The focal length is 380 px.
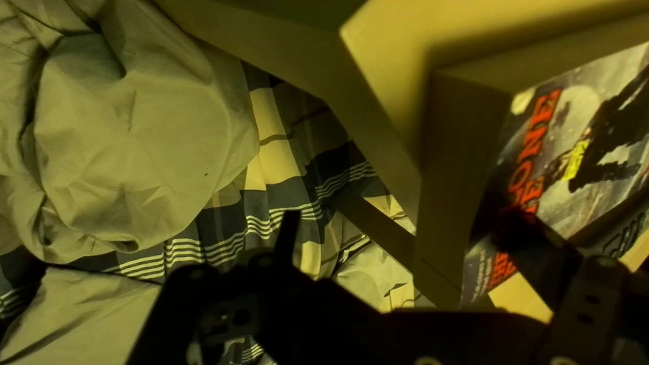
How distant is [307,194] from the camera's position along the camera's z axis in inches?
25.68

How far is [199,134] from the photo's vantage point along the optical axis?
0.412 metres

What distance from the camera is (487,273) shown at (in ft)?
0.550

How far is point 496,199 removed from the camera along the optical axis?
0.138m

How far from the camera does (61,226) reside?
420mm

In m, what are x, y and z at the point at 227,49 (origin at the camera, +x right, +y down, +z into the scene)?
(-0.072, -0.100, 0.286)

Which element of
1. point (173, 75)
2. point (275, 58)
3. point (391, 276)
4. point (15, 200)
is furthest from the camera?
point (391, 276)

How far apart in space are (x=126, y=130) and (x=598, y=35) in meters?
0.393

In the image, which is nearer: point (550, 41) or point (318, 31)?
point (318, 31)

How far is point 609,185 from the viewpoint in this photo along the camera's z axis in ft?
0.642

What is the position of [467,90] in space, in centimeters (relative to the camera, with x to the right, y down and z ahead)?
(4.6, -3.0, 12.2)

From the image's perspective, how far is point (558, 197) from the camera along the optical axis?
0.165 m

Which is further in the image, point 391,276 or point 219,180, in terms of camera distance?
point 391,276

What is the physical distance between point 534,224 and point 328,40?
0.100 metres

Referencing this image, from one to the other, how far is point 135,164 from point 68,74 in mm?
108

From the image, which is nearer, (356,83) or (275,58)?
(356,83)

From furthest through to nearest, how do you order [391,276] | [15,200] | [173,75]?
[391,276] → [15,200] → [173,75]

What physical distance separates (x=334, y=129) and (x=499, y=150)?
0.548 m

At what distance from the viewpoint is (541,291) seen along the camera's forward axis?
133mm

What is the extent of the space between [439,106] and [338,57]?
40mm

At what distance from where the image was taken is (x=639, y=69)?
14.6 cm

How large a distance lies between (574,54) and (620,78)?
0.024m

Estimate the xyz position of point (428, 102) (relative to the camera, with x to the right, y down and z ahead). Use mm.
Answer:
(38, -29, 138)
